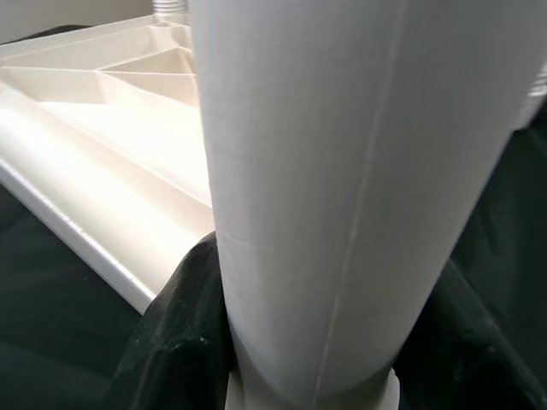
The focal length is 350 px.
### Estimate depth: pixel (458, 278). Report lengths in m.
Pixel (458, 278) sits about 0.060 metres away.

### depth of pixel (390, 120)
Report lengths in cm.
4.5 centimetres, roughly.

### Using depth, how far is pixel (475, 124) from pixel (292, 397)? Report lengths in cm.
approx 5.4 centimetres

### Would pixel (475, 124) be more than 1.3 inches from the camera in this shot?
yes

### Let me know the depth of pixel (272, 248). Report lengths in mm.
51 millimetres, roughly.

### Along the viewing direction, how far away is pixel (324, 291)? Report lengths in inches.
Pixel (324, 291) sits about 2.0 inches away.

